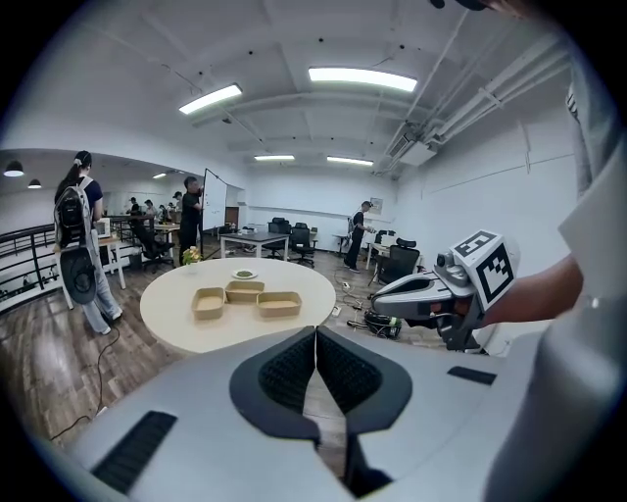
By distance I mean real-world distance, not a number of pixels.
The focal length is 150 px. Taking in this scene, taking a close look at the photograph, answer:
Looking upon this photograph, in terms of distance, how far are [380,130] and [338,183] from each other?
2.375m

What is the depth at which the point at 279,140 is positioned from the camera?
3.964 metres

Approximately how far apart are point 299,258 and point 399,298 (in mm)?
3904

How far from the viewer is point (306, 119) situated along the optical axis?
279.2 centimetres

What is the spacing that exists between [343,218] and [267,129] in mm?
3749

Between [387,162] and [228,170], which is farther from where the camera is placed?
[228,170]

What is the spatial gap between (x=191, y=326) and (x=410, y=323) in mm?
580

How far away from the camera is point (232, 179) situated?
4.961m

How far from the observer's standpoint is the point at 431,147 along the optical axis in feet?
6.890

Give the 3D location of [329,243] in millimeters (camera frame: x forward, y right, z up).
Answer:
(5481, 661, 370)

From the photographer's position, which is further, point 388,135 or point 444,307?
point 388,135

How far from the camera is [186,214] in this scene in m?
1.857

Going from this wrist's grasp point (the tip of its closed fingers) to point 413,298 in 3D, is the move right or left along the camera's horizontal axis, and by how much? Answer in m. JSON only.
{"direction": "right", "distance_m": 0.122}

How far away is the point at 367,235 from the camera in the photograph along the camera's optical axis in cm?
453.5

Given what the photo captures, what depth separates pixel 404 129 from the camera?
7.281 ft

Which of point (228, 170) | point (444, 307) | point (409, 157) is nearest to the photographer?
point (444, 307)

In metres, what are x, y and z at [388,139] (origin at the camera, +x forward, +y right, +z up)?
(3.021, 1.990, 2.970)

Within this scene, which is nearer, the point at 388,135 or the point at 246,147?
the point at 388,135

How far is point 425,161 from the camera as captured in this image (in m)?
2.816

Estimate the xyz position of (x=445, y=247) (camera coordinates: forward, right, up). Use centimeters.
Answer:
(213.0, 240.8, 10.8)

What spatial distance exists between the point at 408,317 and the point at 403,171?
5.768 meters

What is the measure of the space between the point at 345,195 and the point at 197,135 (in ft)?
16.671

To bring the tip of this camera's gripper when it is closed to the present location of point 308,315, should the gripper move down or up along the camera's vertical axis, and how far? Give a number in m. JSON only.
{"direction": "down", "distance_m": 0.184}

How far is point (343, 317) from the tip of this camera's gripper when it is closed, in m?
1.957

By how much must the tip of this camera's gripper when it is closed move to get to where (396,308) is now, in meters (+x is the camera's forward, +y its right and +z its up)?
(0.063, 0.103, -0.019)

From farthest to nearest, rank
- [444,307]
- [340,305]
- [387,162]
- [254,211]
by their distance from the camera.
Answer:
[254,211] → [387,162] → [340,305] → [444,307]

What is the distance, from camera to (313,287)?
793mm
